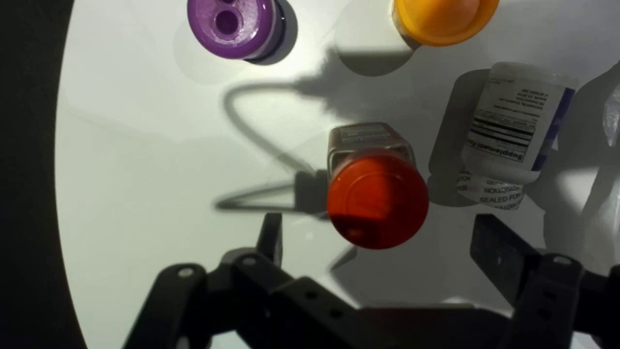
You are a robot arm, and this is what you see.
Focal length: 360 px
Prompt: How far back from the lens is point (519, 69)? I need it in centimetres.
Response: 20 centimetres or so.

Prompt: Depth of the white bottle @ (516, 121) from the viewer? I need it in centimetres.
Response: Roughly 20 centimetres.

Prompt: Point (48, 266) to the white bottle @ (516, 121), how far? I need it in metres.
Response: 0.38 metres

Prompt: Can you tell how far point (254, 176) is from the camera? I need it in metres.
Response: Around 0.27 metres.

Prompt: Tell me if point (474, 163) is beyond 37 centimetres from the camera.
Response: no

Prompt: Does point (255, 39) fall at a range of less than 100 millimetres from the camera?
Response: no

